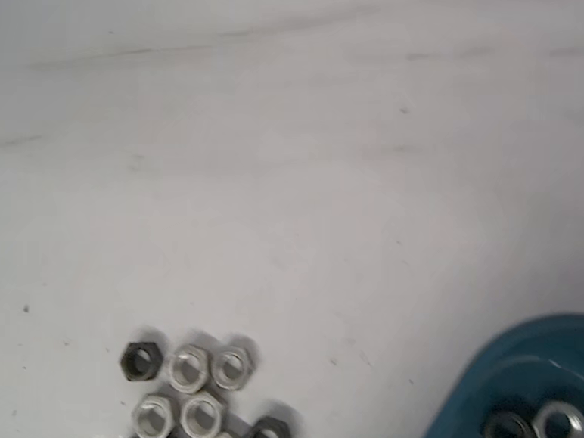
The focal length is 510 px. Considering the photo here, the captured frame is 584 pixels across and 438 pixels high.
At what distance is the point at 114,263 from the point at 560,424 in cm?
25.7

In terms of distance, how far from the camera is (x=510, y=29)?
0.977 ft

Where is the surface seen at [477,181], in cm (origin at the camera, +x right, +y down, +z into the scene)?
(10.2, -1.8, 28.1)

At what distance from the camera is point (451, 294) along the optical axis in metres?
0.269

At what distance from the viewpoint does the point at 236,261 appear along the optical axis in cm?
29.7

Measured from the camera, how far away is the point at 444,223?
0.279 m

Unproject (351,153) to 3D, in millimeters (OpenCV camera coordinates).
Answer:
(35, -34, 299)

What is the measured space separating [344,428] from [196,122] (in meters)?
0.191

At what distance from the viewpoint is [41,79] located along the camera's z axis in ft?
1.160

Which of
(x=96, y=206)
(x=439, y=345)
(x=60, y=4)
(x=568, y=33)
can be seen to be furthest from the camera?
(x=60, y=4)

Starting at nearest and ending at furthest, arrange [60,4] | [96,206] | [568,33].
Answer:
1. [568,33]
2. [96,206]
3. [60,4]

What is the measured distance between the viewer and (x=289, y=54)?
321 millimetres

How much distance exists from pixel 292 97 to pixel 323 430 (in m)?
0.182

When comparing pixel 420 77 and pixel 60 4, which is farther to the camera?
pixel 60 4

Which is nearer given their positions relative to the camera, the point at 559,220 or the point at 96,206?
the point at 559,220

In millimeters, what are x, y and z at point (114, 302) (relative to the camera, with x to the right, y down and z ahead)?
(-107, 48, 306)

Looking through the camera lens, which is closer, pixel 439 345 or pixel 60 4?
pixel 439 345

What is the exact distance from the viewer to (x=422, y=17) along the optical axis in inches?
12.20

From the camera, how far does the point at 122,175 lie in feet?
1.065

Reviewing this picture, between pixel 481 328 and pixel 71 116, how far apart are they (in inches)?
11.10

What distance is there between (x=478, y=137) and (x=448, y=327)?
100 mm

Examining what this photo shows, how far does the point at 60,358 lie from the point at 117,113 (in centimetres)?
14.8

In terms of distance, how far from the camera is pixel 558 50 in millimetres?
289
